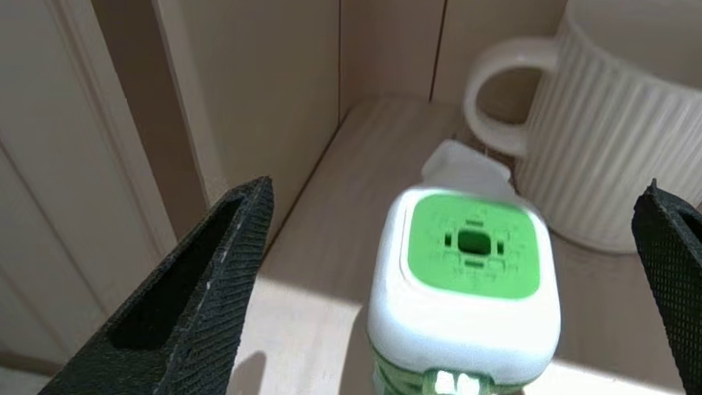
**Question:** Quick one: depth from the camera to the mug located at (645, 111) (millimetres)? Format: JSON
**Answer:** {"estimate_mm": 181}

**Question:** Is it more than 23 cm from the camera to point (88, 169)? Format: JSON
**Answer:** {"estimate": true}

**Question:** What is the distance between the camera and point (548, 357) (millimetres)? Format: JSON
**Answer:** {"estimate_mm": 127}

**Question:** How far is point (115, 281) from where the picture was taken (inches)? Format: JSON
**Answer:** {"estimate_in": 28.4}

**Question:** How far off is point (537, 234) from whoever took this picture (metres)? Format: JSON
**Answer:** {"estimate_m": 0.142}

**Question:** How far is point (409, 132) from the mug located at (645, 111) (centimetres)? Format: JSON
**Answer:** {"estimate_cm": 14.7}

